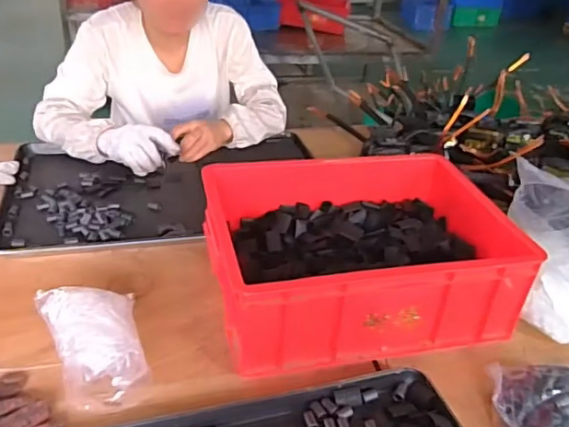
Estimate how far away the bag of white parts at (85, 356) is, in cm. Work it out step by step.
Edges: (81, 286), (108, 412)
Physical span ≈ 15.6 cm
Span in pixels = √((108 - 81)² + (412 - 286)²) = 129 px
Focal length ≈ 550 px
Distance from the camera = focal length × physical span / span in pixels = 550 × 15.6 / 129 = 66.5 cm
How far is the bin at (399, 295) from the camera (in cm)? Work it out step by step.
Edges: (215, 276), (543, 250)
Physical span ≈ 48.0 cm
Span in pixels = √((543 - 215)² + (276 - 250)²) = 329 px
Distance from the camera = focal length × physical span / span in pixels = 550 × 48.0 / 329 = 80.2 cm
